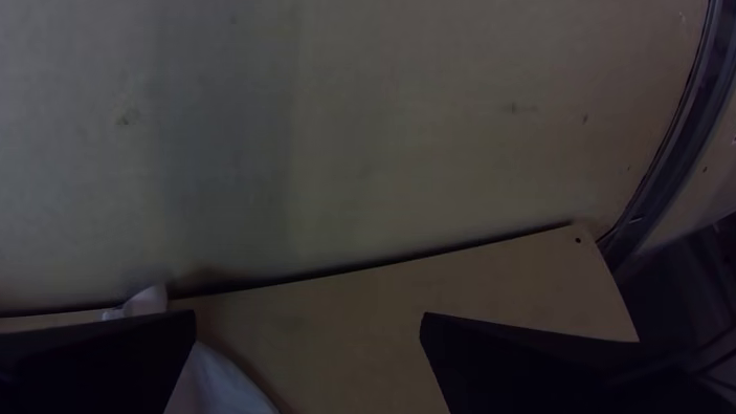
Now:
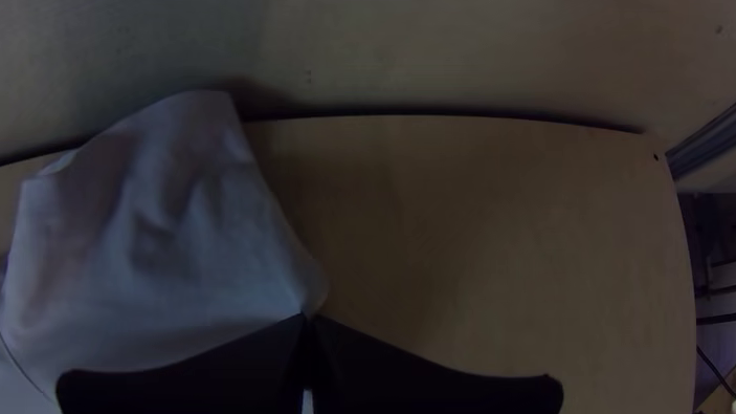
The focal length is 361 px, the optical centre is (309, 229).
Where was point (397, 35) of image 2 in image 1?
[338, 226]
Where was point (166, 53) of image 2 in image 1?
[215, 250]
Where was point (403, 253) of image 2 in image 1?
[357, 352]
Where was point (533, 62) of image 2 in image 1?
[434, 215]
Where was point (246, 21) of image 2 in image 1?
[254, 232]
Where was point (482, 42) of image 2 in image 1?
[391, 216]
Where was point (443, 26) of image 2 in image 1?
[363, 215]
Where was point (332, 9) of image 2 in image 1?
[297, 221]
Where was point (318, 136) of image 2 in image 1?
[306, 291]
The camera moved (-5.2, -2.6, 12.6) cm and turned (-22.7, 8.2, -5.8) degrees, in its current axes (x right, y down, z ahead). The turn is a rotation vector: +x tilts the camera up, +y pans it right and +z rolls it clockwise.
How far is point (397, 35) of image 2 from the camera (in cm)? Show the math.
Match in image 1: (338, 226)
Lens distortion: too large to triangulate
Estimated depth ≈ 14.5 cm
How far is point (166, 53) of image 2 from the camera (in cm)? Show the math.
Match in image 1: (215, 250)
Lens distortion: too large to triangulate
Estimated depth ≈ 14.6 cm
